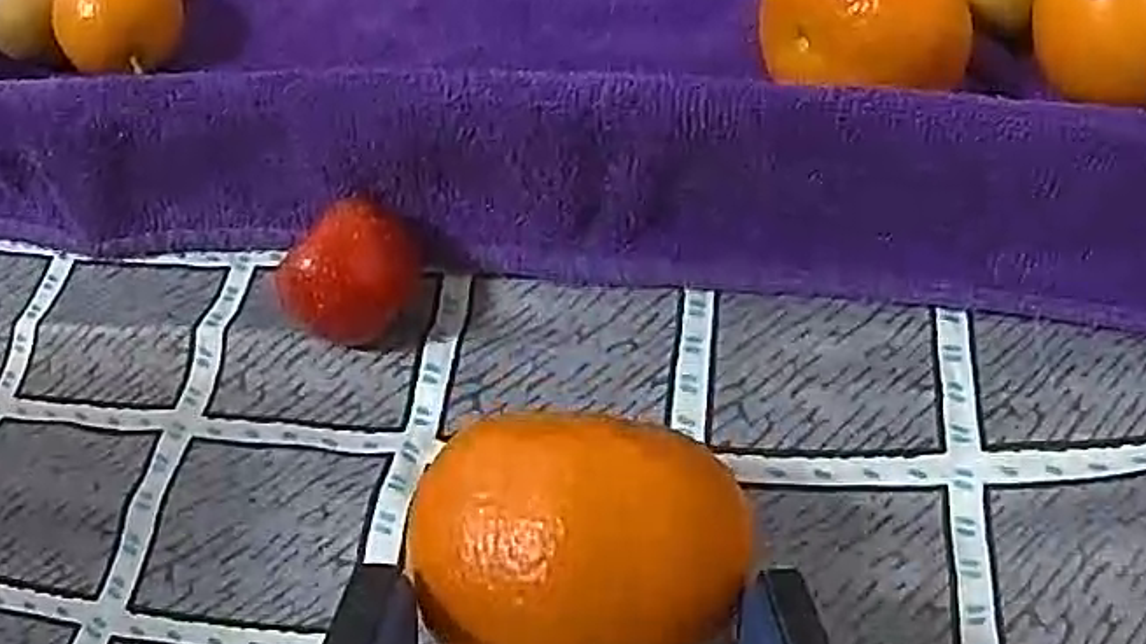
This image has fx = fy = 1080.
[request] If you slide a sheet of paper down over the printed photo from its top edge, which of the small red fruit at pixel <347, 275> or the orange at pixel <579, 552> gets hidden first?
[reply] The small red fruit.
[request] With image rows numbered from the top starting at zero, is the row number of the orange at pixel <579, 552> larger than that of the small red fruit at pixel <347, 275>?
[reply] Yes.
[request] To switch this shot from landscape to portrait, suppose you rotate it a quarter turn to the right, clockwise. Would the orange at pixel <579, 552> then sit below or above the small red fruit at pixel <347, 275>?
[reply] Below.
[request] If this photo were flipped vertically, which side would the small red fruit at pixel <347, 275> be on, right or left?
[reply] Left.
